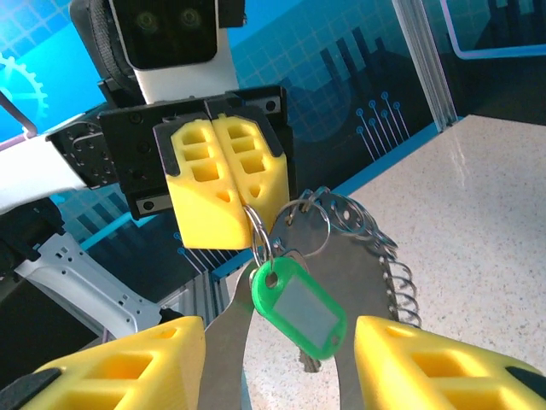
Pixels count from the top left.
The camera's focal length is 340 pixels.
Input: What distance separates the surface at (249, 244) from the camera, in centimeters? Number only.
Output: 12.6
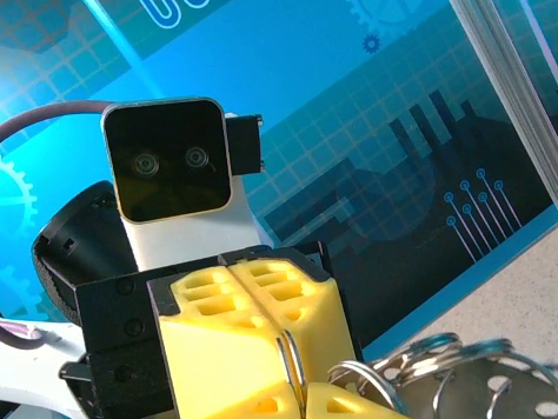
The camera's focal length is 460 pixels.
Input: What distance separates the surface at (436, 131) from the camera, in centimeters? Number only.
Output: 79.6
